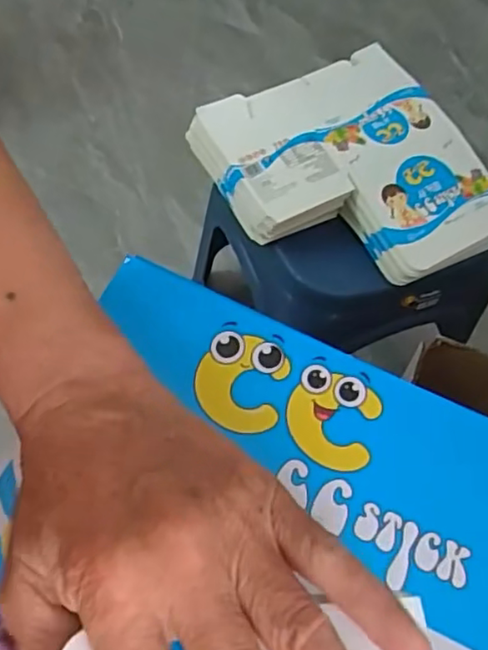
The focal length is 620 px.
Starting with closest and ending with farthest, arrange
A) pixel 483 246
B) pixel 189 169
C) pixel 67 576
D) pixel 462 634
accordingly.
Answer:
1. pixel 67 576
2. pixel 462 634
3. pixel 483 246
4. pixel 189 169

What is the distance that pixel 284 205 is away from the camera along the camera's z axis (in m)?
0.599

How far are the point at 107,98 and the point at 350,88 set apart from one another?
2.814ft

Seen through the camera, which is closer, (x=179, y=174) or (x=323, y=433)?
(x=323, y=433)

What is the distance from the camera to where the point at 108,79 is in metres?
1.388

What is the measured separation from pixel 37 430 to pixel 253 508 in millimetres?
84

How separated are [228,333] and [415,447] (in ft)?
0.370

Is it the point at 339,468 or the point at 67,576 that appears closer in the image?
the point at 67,576

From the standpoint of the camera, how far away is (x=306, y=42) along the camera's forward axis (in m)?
1.488

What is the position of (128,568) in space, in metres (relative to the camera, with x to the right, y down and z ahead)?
(-0.034, 0.070, 0.181)

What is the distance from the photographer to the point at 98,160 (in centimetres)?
123.0

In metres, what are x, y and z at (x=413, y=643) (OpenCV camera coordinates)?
(0.050, 0.095, 0.190)

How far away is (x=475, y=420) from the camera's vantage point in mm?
326

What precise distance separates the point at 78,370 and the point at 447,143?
551 mm

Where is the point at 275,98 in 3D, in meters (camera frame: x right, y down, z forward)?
(0.036, -0.255, 0.692)

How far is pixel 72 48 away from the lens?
1414 mm

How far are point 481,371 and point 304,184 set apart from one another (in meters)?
0.245

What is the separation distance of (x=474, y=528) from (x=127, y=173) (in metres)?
1.060

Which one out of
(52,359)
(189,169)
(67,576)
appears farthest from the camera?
(189,169)

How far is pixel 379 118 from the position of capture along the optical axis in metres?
0.663

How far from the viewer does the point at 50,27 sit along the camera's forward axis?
56.60 inches

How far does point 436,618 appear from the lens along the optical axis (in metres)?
0.285
